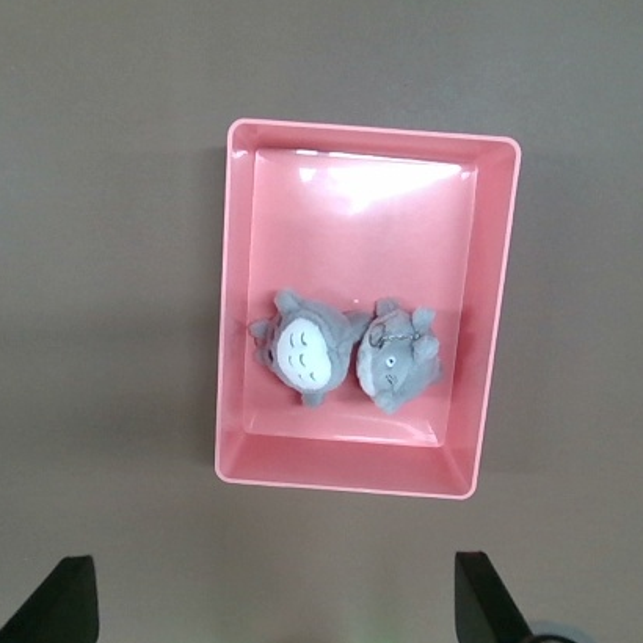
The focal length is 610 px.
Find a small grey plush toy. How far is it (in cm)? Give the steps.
Pixel: (306, 344)
Endpoints: (278, 310), (348, 369)
Size in pixels = sqrt((348 - 278)^2 + (369 - 310)^2) = 92 px
Real size ≈ 8.7 cm
Depth = focal length * real size / size in pixels = 610 * 8.7 / 92 = 57.7 cm
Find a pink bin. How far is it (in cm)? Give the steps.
Pixel: (348, 215)
Endpoints: (349, 489), (375, 129)
Size in pixels = sqrt((375 - 349)^2 + (489 - 129)^2) = 361 px
Real size ≈ 32.5 cm
Depth = focal length * real size / size in pixels = 610 * 32.5 / 361 = 54.9 cm
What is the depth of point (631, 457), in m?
0.651
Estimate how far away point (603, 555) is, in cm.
67.7
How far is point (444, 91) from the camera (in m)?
0.576
